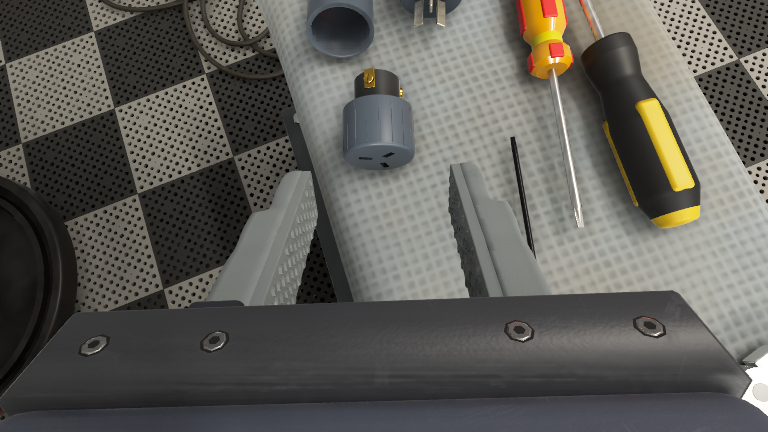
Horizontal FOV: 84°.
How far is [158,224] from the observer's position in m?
0.622

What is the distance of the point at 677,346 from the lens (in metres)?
0.066

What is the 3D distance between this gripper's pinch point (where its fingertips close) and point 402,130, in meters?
0.080

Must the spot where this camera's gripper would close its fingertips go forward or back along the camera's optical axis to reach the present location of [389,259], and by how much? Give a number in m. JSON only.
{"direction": "forward", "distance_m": 0.089}

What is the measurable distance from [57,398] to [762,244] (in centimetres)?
32.1

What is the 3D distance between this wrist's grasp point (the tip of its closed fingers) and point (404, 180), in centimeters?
10.2

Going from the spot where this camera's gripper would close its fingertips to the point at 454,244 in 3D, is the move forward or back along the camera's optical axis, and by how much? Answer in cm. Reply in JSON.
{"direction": "forward", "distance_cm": 9.0}

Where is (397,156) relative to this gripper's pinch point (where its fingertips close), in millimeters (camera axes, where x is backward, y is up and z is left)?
(-80, 24, -9)

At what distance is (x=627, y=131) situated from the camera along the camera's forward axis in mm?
238

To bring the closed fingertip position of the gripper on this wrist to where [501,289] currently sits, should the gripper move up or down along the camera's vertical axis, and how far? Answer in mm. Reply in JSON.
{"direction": "down", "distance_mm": 27}

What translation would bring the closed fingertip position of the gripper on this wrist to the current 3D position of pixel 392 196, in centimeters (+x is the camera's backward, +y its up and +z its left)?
(-9.9, 0.2, -0.6)

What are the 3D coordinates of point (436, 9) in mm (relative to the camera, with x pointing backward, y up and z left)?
(-269, 129, -33)

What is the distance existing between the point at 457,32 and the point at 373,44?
57mm

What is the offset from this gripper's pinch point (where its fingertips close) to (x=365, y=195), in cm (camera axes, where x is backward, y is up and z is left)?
(-9.9, 0.3, 1.0)

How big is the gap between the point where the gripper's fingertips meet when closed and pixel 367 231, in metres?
0.097

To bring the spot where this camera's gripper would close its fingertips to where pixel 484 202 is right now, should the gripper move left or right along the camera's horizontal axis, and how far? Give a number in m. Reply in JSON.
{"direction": "right", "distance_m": 0.031}

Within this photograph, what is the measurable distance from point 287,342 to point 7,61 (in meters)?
0.907

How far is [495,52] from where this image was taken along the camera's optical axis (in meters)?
0.282

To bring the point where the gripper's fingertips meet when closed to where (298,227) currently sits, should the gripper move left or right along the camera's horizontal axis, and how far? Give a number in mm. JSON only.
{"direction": "left", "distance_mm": 26}

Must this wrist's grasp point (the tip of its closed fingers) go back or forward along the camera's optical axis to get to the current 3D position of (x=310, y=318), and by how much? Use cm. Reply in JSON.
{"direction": "back", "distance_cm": 8.8}
